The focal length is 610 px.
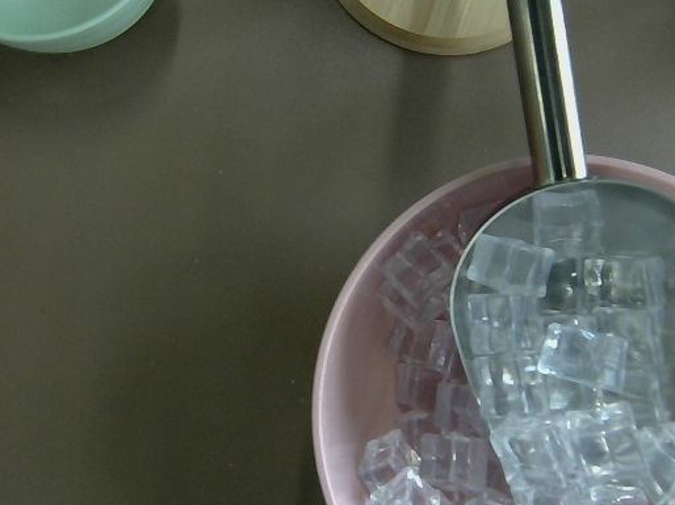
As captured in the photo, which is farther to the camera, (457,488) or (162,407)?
(162,407)

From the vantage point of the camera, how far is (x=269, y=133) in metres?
0.340

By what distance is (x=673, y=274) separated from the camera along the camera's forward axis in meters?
0.242

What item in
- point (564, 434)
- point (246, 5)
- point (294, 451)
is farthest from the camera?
point (246, 5)

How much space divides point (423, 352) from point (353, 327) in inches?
2.15

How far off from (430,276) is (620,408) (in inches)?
3.54

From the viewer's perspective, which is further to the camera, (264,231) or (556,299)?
(264,231)

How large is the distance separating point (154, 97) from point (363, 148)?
4.83 inches

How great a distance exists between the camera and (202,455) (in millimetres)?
322

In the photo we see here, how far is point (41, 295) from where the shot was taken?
330mm

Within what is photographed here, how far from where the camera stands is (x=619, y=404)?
23.8 centimetres

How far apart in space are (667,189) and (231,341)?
0.218 meters

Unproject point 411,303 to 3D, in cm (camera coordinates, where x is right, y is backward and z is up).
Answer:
(3.4, -28.0, -2.3)

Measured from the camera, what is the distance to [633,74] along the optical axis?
1.137 ft

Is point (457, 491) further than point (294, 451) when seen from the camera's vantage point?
No

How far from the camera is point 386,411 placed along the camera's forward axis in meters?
0.304

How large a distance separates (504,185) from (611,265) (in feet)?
0.171

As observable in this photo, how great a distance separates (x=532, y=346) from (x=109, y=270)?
223 mm

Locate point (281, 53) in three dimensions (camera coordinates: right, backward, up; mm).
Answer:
(-32, -345, 115)

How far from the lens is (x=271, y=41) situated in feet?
1.135

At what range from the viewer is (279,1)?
1.144 ft

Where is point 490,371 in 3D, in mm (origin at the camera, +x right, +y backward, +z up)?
(60, -241, -47)

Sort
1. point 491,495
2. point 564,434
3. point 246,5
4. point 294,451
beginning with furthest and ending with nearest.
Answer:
1. point 246,5
2. point 294,451
3. point 491,495
4. point 564,434
